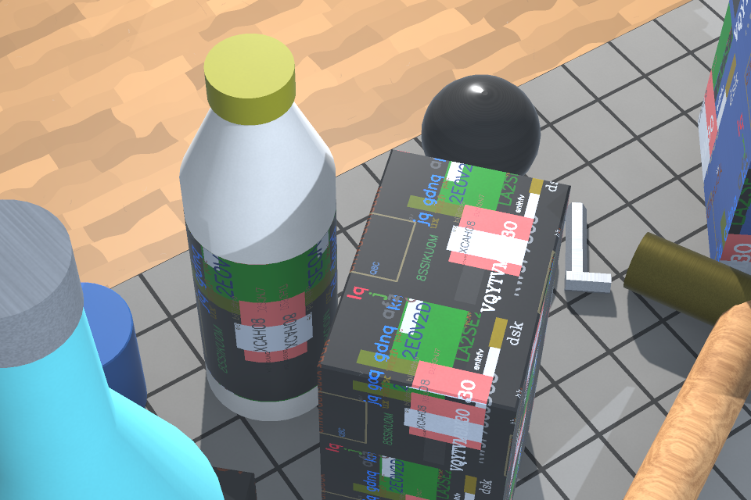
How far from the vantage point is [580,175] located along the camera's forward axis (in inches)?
28.13

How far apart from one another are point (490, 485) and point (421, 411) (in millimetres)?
42

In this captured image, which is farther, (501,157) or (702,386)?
(501,157)

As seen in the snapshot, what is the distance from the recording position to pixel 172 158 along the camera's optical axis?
5.009ft

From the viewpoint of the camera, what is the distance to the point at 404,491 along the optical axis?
507mm

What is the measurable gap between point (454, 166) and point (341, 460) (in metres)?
0.104

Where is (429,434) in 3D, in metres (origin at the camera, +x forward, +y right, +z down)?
(0.475, 0.017, 0.057)

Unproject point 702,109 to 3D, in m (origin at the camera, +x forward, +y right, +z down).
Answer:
(0.723, 0.154, -0.066)

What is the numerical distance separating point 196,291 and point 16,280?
0.287 m

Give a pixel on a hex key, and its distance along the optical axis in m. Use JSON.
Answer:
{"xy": [579, 255], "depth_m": 0.675}

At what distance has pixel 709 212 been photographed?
2.273 feet

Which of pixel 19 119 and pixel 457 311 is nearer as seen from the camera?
pixel 457 311

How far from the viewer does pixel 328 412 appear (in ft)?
1.578

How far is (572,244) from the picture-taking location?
679 mm

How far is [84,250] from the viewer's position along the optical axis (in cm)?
145.5

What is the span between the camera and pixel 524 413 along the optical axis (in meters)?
0.528

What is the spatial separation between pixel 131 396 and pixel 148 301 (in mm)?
65

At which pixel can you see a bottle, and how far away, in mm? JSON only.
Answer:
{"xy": [260, 232], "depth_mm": 532}

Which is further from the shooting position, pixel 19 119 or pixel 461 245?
pixel 19 119
